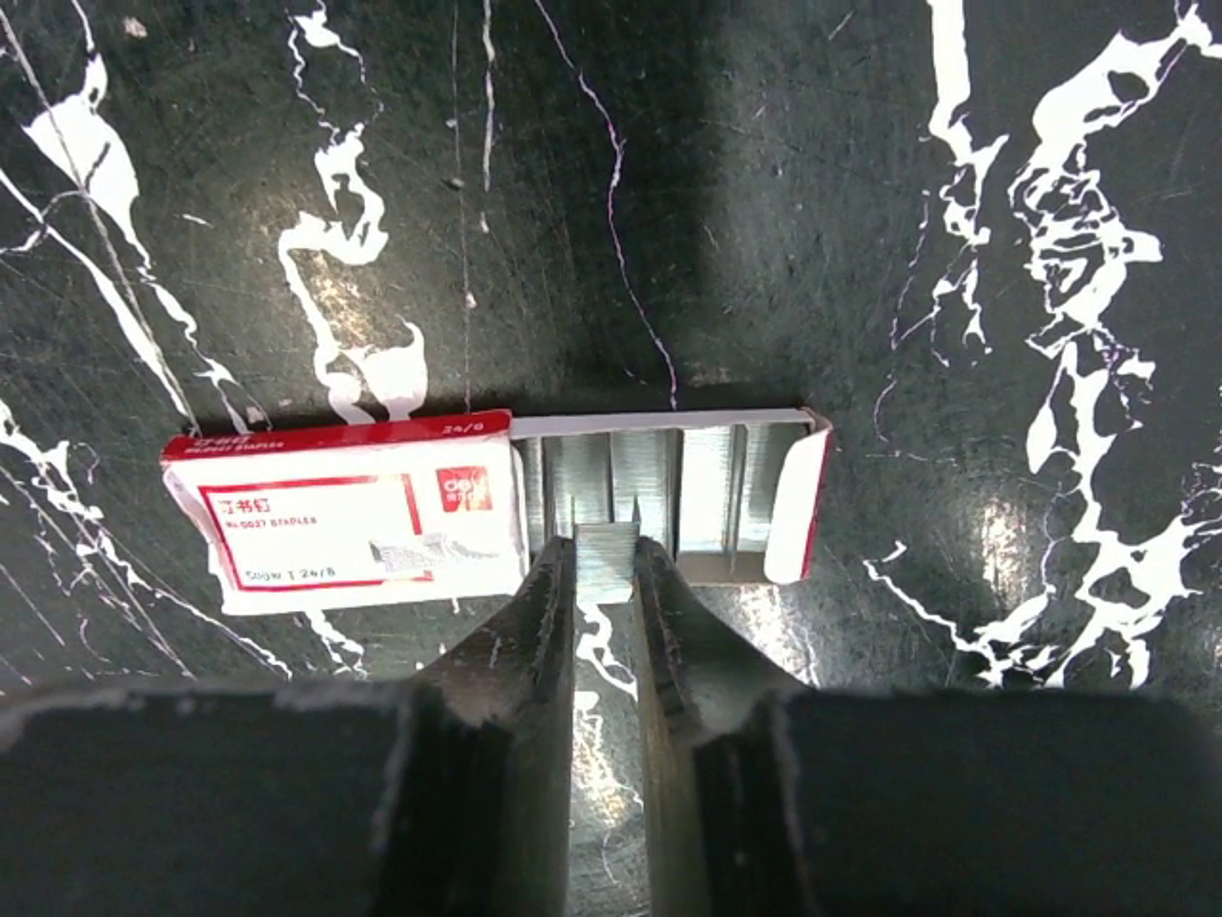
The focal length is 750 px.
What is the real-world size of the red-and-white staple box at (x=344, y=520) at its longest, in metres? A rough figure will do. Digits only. 0.06
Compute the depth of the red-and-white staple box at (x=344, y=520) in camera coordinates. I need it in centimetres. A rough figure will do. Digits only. 15
